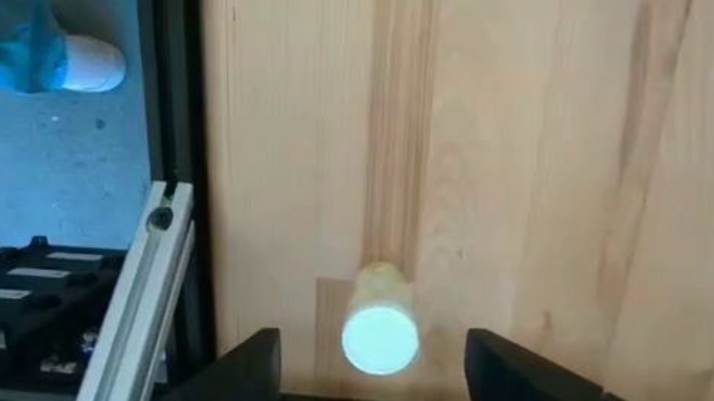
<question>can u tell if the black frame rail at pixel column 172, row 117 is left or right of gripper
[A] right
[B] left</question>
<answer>[B]</answer>
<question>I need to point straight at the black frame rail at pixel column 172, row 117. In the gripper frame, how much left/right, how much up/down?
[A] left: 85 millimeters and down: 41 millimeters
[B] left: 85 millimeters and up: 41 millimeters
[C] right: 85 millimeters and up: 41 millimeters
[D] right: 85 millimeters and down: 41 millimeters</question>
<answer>[B]</answer>
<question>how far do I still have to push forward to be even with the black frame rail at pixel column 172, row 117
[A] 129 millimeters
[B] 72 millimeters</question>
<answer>[A]</answer>
